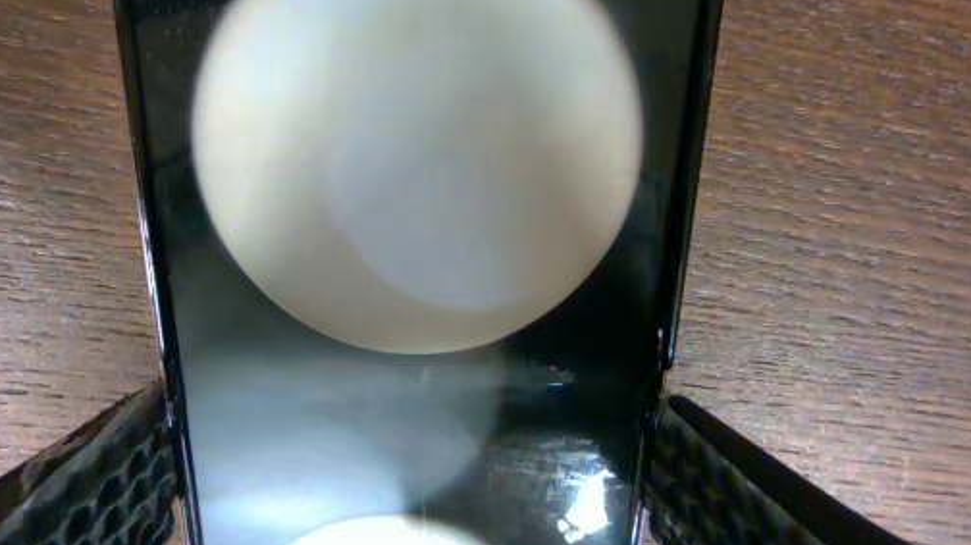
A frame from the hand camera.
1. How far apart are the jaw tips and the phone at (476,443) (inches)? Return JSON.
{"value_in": 0.4}
